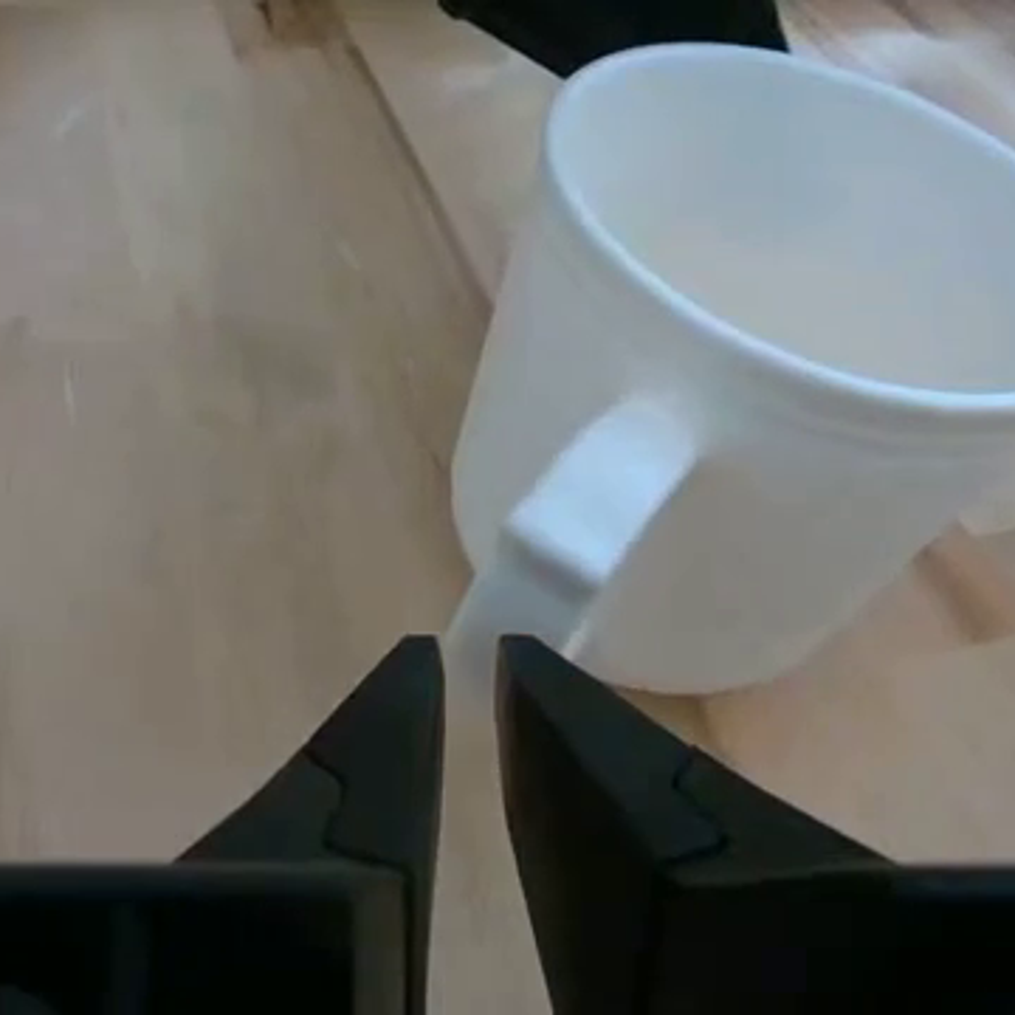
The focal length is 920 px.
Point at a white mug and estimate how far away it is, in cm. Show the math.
Location: (816, 300)
Endpoints: (715, 689), (880, 85)
Apparent size = sqrt((880 - 715)**2 + (689 - 85)**2) = 626 px
Actual size ~ 11.3 cm
Distance = focal length * actual size / apparent size = 920 * 11.3 / 626 = 16.6 cm
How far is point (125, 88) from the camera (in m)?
0.287
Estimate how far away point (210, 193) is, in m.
0.261
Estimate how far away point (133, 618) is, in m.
0.174
